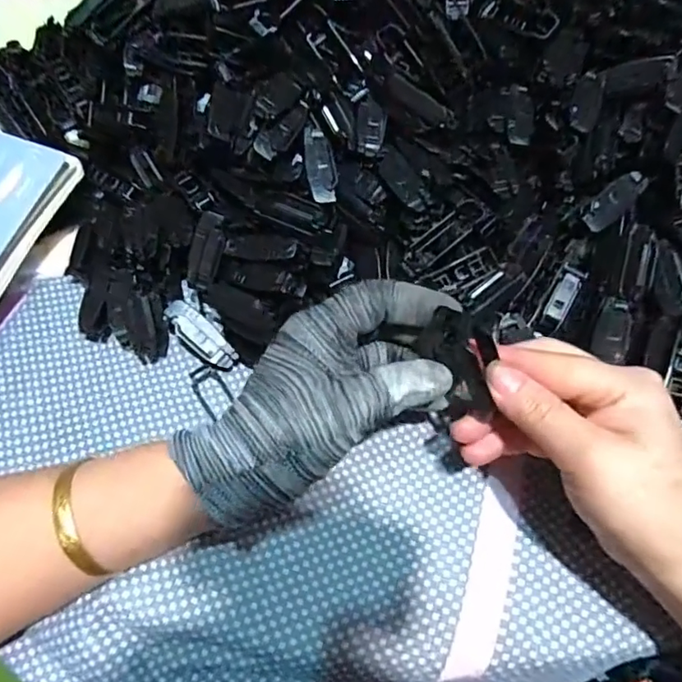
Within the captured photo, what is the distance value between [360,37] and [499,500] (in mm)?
274

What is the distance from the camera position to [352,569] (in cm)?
27.1

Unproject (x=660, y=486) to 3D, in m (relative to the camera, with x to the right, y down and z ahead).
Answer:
(0.116, 0.053, 0.197)

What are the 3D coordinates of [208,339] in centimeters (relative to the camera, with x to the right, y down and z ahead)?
(-7.7, -0.1, 31.3)

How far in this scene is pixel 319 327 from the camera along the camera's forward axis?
9.25 inches

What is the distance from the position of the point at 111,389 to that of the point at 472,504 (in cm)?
21.7

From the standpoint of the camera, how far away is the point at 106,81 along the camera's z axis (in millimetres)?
363

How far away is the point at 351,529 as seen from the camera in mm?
281

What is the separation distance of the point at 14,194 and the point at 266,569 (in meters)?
0.27

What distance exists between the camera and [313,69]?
0.32 m

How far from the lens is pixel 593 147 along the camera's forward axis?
32.4 cm

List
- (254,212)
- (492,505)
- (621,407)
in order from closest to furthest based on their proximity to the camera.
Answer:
1. (621,407)
2. (492,505)
3. (254,212)

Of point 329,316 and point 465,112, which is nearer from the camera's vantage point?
point 329,316

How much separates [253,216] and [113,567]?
0.644 feet

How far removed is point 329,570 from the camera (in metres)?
0.27

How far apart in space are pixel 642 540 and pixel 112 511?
20.8cm

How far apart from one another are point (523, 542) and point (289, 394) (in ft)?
0.49

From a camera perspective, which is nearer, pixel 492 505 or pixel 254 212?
pixel 492 505

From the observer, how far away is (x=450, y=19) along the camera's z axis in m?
0.33

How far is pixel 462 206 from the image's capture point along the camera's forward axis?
315 mm

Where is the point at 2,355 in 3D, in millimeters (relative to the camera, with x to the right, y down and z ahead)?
(-205, 9, 327)

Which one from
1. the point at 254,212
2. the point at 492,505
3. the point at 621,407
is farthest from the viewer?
the point at 254,212

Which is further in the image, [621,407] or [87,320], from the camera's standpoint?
[87,320]
